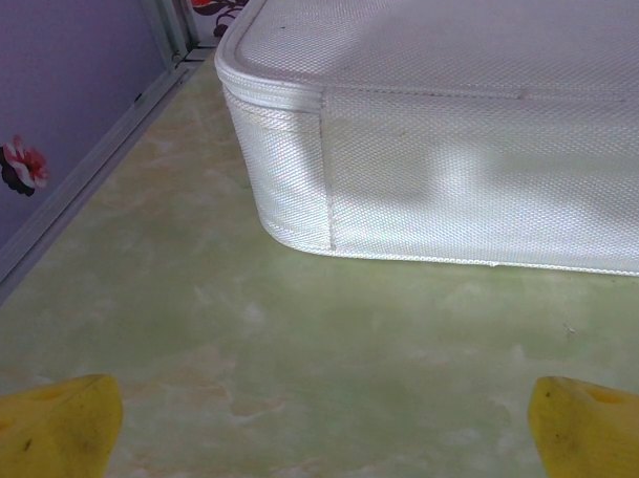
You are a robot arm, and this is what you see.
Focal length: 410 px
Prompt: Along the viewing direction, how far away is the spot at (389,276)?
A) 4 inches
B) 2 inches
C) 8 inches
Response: C)

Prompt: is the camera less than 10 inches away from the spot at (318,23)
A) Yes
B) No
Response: A)

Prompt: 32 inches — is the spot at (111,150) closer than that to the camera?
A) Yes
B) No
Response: A)

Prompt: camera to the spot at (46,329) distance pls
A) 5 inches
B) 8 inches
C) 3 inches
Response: B)

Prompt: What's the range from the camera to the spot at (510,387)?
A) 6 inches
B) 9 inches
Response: A)

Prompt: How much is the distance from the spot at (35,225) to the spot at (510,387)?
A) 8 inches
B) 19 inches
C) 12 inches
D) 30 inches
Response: C)

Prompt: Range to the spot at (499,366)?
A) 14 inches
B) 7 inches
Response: B)

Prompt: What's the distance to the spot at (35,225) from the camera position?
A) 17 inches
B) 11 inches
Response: B)

